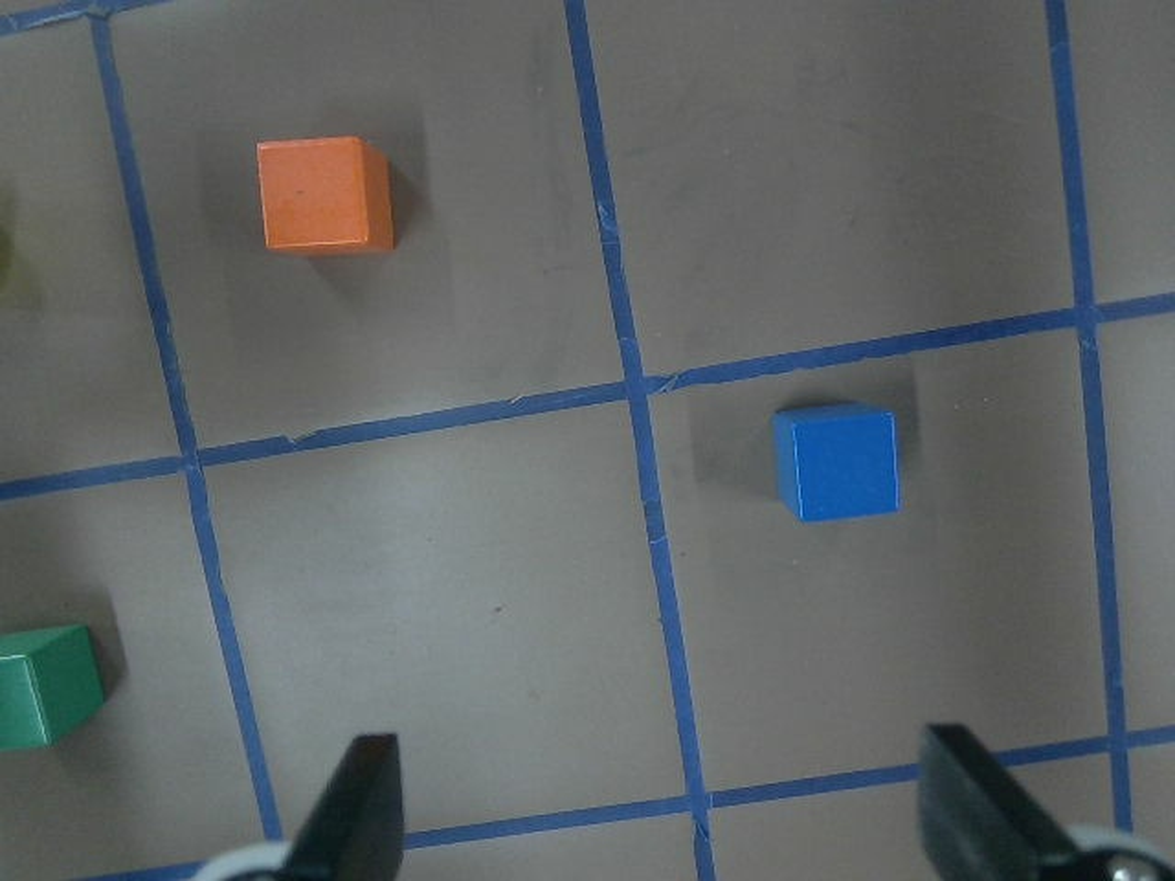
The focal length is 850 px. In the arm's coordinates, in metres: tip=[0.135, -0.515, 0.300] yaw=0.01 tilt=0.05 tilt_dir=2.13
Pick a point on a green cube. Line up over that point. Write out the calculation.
Green cube: pixel (50, 687)
Going straight down, the gripper lands at: (630, 508)
Offset right in the picture ≈ -0.304 m
Offset up in the picture ≈ -0.083 m
Picture right, in the arm's axes = (cos(yaw), sin(yaw)) = (cos(0.01), sin(0.01)) = (1.000, 0.010)
Picture up, in the arm's axes = (-sin(yaw), cos(yaw)) = (-0.010, 1.000)
Move = offset right · picture right + offset up · picture up = -0.304 · (1.000, 0.010) + (-0.083) · (-0.010, 1.000) = (-0.303, -0.086) m
Target = tip + move = (0.135, -0.515) + (-0.303, -0.086) = (-0.168, -0.601) m
Length of the move = √((-0.303)² + (-0.086)²) = 0.315 m
Already lined up (within 0.02 m)? 0.315 ≥ 0.02, so no
